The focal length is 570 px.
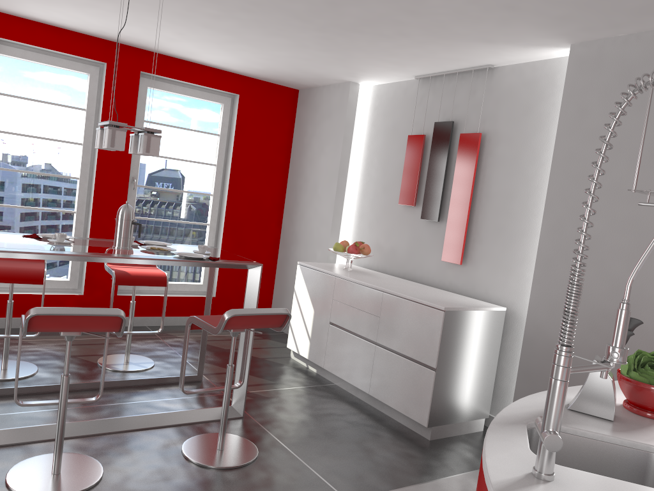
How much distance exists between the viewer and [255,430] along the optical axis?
3.47 metres

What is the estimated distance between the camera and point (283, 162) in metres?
6.17

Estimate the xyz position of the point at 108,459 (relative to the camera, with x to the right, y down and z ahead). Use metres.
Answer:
(-1.11, 1.09, 2.88)

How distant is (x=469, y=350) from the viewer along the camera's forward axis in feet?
12.3

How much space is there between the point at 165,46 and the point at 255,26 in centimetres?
136

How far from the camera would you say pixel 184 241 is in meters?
5.80

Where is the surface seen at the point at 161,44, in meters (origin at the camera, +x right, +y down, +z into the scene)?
(-1.43, -1.74, 4.92)

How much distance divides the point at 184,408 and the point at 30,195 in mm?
2597

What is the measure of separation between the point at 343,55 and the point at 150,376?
2870 millimetres

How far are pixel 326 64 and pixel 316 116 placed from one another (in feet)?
3.29

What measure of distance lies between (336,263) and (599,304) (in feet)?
8.30

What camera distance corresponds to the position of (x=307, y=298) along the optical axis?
4886 millimetres

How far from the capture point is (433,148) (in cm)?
462

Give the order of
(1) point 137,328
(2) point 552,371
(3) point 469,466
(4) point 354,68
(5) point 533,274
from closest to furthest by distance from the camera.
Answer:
1. (2) point 552,371
2. (3) point 469,466
3. (5) point 533,274
4. (4) point 354,68
5. (1) point 137,328

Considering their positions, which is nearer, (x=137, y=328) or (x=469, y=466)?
(x=469, y=466)

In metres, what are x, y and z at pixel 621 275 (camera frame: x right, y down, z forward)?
(1.63, 0.17, 3.14)

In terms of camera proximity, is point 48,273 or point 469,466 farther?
point 48,273

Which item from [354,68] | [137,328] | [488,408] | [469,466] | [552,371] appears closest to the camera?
[552,371]

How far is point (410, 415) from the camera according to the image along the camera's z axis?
3.76 m

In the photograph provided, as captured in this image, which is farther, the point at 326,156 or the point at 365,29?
the point at 326,156

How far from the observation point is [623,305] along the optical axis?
1176 mm

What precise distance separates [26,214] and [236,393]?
8.94 ft

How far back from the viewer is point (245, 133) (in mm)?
5878
